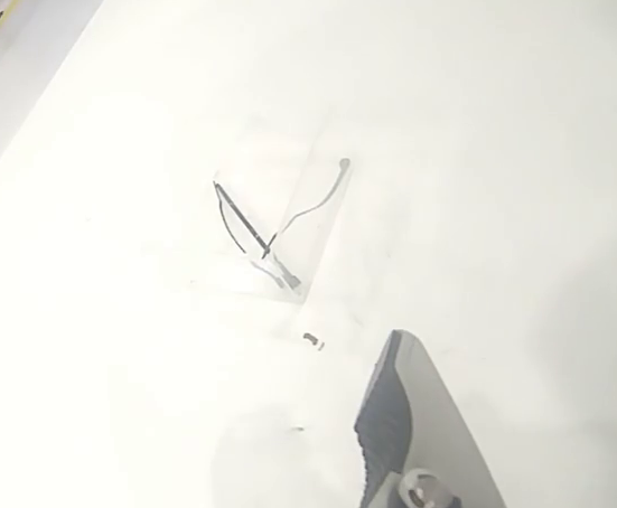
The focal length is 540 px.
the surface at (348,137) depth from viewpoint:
33.4 centimetres
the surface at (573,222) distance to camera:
26.2 centimetres
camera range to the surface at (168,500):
24.2 centimetres
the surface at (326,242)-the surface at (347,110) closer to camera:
the surface at (326,242)
